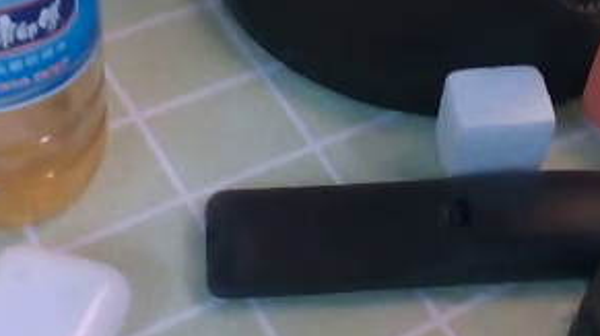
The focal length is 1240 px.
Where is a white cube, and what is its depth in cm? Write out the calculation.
Position in the image: (495, 116)
Edge pixels: (438, 123), (553, 115)
Apparent size = sqrt((553 - 438)**2 + (123 - 115)**2) = 115 px
Real size ~ 3.8 cm
Distance from the camera = focal length * real size / apparent size = 1240 * 3.8 / 115 = 41.0 cm
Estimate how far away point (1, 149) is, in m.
0.35
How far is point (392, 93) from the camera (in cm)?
43.3
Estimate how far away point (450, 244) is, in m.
0.38
